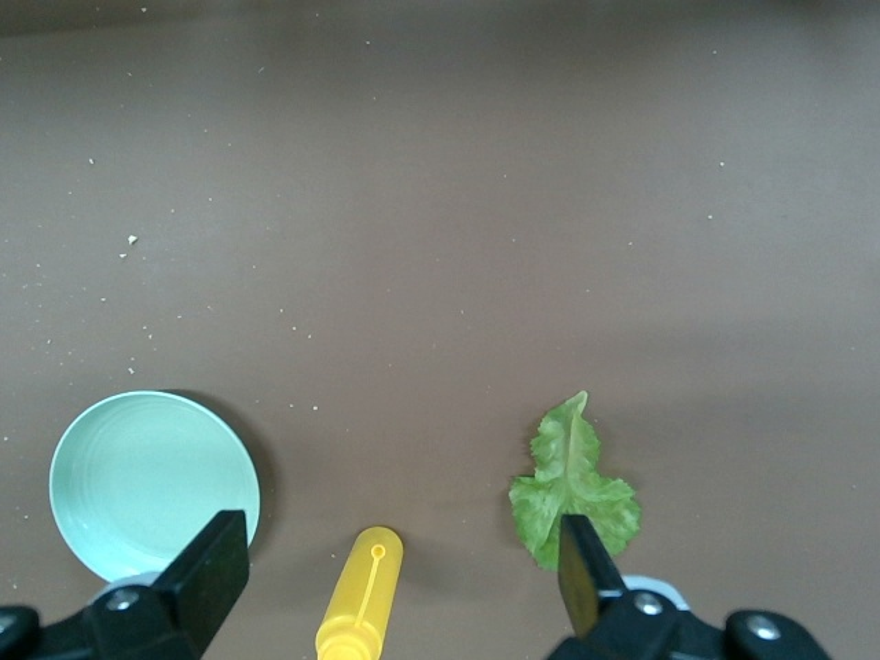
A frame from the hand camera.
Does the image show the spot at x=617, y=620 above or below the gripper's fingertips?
Below
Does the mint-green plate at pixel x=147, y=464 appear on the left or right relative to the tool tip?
left
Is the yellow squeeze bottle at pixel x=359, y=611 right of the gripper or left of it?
left
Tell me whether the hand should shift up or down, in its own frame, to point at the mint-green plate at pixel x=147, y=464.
down
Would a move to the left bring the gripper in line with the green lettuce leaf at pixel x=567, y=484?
No
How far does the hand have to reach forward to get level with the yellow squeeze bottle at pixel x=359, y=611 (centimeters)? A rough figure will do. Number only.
20
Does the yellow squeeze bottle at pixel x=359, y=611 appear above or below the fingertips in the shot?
Below
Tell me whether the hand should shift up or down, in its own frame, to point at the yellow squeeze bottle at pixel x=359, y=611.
down
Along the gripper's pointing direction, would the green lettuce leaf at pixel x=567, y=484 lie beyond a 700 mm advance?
No
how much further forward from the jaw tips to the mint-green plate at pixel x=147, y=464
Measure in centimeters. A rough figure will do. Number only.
33
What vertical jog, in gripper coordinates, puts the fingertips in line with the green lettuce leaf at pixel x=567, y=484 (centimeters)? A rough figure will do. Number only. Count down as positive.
12
